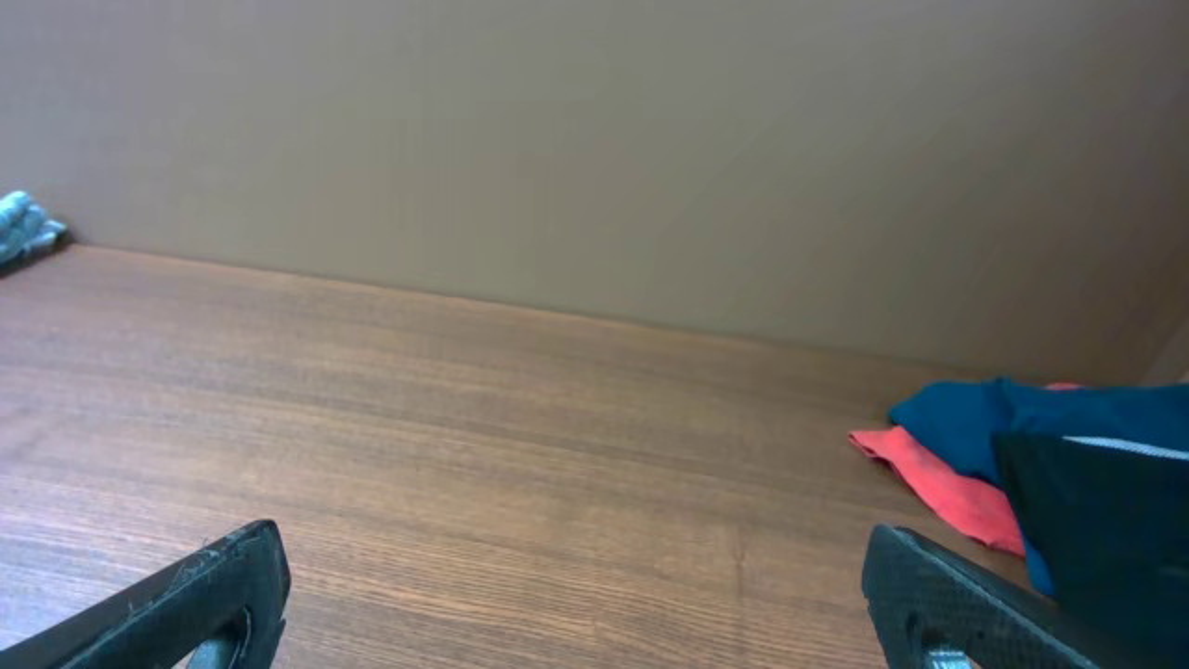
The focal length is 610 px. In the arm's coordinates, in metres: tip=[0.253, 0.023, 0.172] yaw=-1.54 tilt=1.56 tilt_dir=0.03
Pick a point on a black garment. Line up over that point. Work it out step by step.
Black garment: pixel (1100, 498)
Going straight down, the gripper lands: below the picture
Error right in the picture ≈ 0.325 m
Error up in the picture ≈ 0.213 m
Picture right, in the arm's axes = (cos(yaw), sin(yaw)) = (cos(-1.54), sin(-1.54)) = (0.031, -1.000)
Picture up, in the arm's axes = (-sin(yaw), cos(yaw)) = (1.000, 0.031)
Move = error right × picture right + error up × picture up = 0.325 × (0.031, -1.000) + 0.213 × (1.000, 0.031) = (0.223, -0.318) m
New position = tip + move = (0.253, 0.023) + (0.223, -0.318) = (0.476, -0.295) m
Length of the move = √(0.223² + (-0.318)²) = 0.388 m
Lined up before the move (within 0.02 m)? 0.388 ≥ 0.02, so no
